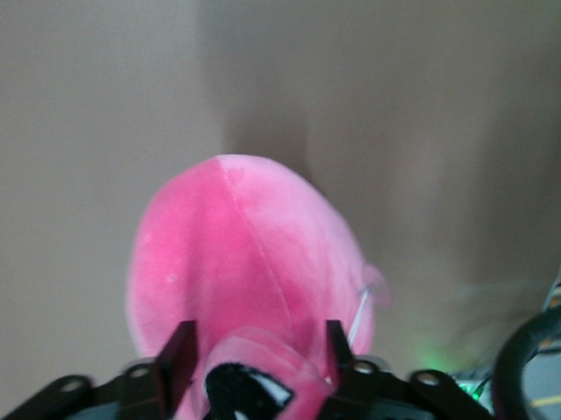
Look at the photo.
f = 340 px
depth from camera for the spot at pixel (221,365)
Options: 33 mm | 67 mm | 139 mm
139 mm
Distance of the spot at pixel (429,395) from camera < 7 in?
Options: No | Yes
Yes
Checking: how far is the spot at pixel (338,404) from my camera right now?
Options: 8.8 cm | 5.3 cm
8.8 cm
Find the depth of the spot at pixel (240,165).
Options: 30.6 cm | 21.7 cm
21.7 cm
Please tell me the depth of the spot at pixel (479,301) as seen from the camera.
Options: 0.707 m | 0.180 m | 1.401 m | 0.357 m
0.707 m
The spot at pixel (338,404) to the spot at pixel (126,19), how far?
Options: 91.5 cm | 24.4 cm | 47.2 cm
47.2 cm
